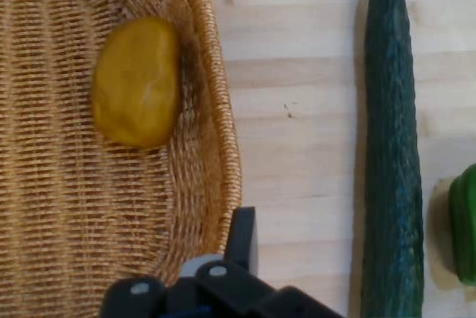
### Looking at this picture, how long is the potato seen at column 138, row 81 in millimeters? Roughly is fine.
Around 87 mm long.

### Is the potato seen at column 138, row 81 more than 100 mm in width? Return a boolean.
False

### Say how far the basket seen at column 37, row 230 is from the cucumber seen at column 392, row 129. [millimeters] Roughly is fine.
Just about 253 mm.

